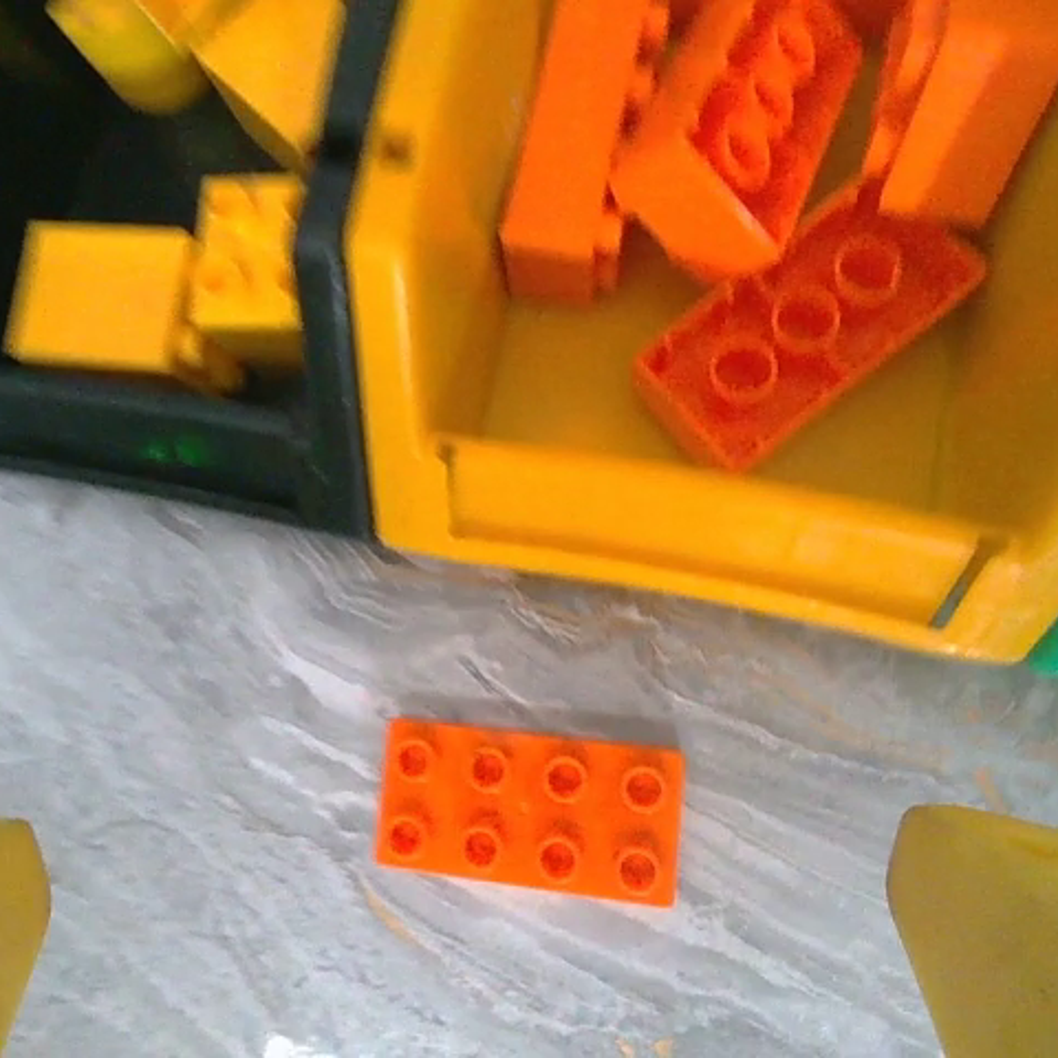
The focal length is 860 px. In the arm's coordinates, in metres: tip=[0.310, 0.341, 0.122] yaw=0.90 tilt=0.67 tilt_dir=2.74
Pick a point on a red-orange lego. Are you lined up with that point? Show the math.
Red-orange lego: at (556, 814)
Spot straight below the gripper: (554, 785)
Error right in the image: about -0.001 m
Error up in the image: about -0.006 m
Image right, in the arm's axes = (cos(yaw), sin(yaw)) = (cos(0.90), sin(0.90)) = (0.622, 0.783)
Image up, in the arm's axes = (-sin(yaw), cos(yaw)) = (-0.783, 0.622)
Move = error right * image right + error up * image up = -0.001 * (0.622, 0.783) + (-0.006) * (-0.783, 0.622) = (0.004, -0.005) m
New position = tip + move = (0.310, 0.341) + (0.004, -0.005) = (0.314, 0.336) m
Distance to move = sqrt(0.004^2 + (-0.005)^2) = 0.006 m
Lined up (within 0.02 m)? 0.006 < 0.02, so yes
